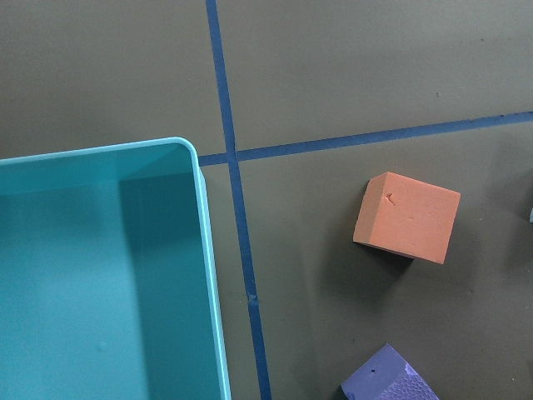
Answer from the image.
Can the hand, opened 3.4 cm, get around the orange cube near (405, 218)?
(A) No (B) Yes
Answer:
(A)
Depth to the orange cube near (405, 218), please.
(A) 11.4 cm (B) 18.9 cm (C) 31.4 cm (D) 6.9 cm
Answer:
(C)
